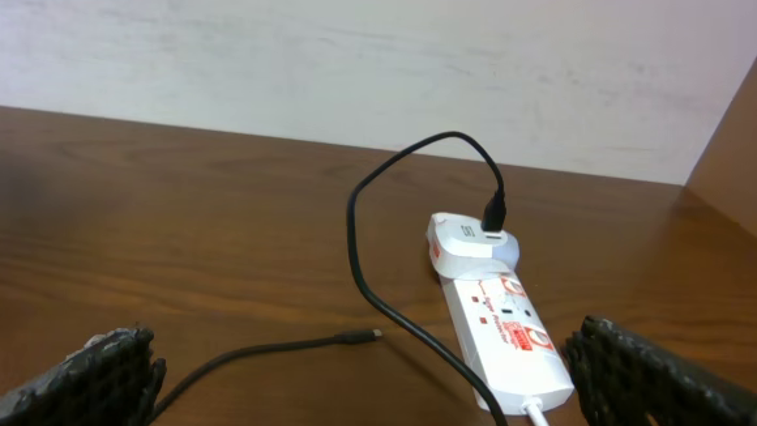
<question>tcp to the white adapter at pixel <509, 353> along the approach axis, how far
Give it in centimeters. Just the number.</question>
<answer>15.0</answer>
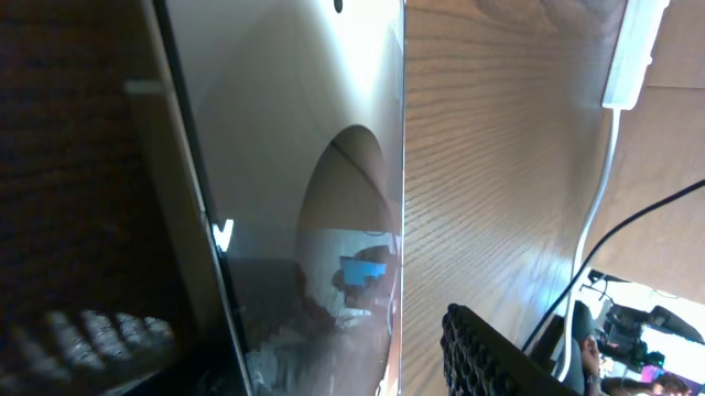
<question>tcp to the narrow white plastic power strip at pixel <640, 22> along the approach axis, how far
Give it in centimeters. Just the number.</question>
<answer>30.6</answer>
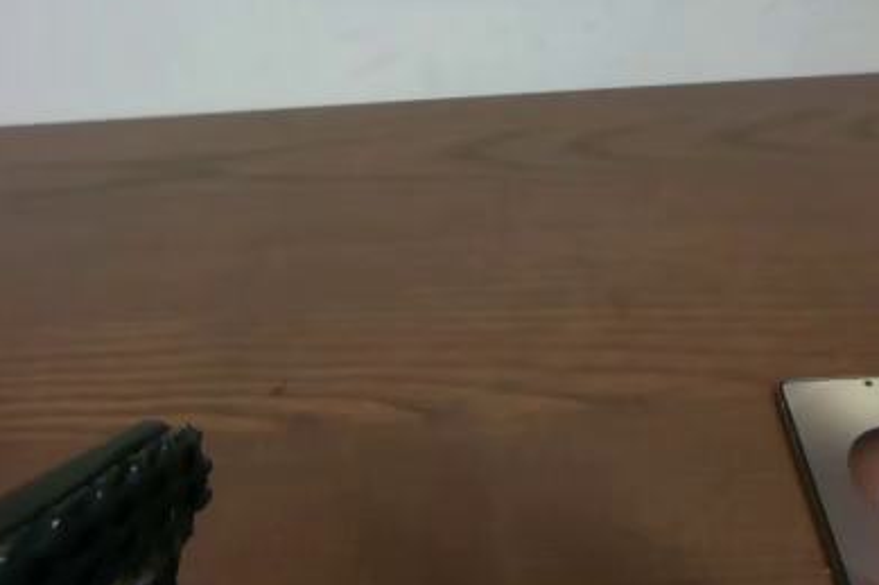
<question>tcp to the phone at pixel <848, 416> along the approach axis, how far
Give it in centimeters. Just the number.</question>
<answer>16.2</answer>
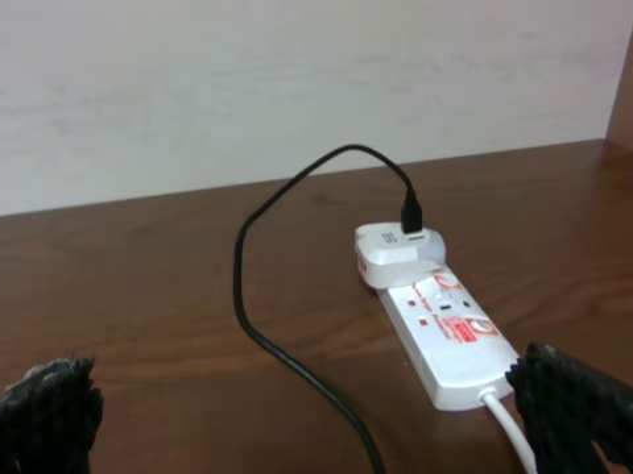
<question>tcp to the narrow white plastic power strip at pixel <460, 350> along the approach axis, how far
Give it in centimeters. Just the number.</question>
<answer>15.7</answer>
